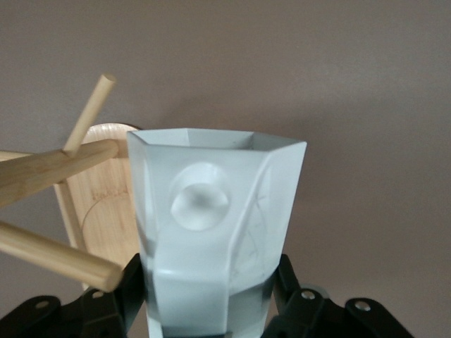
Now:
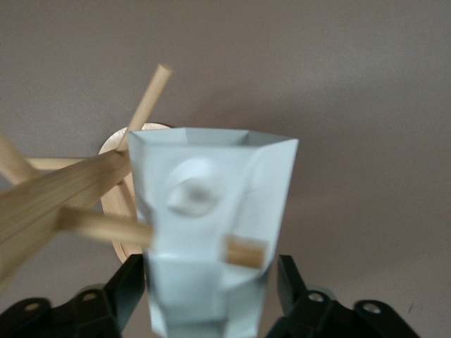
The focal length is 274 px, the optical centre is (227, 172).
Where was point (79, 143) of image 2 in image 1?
[48, 137]
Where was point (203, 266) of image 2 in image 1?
moved
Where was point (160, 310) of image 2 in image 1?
moved
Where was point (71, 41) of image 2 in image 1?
[44, 37]
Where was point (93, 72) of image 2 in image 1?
[65, 69]
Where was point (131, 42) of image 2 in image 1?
[104, 43]
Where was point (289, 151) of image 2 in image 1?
moved
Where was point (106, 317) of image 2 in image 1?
on the gripper
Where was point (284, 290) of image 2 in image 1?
on the gripper
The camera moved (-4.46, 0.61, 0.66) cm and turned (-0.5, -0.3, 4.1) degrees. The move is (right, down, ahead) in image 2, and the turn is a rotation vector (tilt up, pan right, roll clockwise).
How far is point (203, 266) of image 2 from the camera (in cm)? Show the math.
In image 1: it moved, so can't triangulate
Depth by eye ~ 11.2 cm
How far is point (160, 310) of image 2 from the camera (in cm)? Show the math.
In image 1: it moved, so can't triangulate
Depth by eye ~ 12.4 cm
